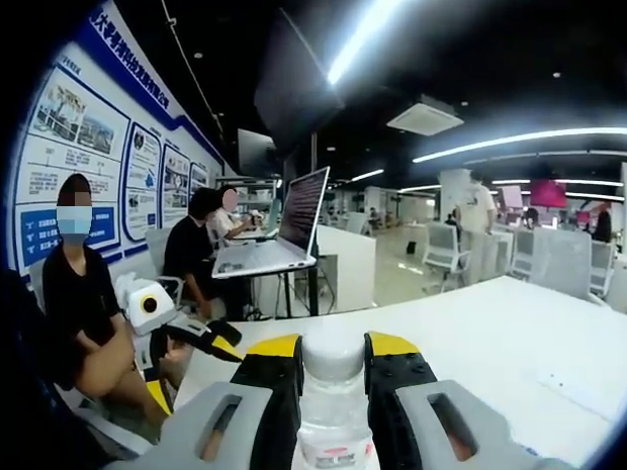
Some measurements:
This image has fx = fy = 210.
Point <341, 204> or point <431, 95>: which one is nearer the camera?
point <431, 95>
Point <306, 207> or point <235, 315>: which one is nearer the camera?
point <306, 207>
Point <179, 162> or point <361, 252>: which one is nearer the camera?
point <361, 252>
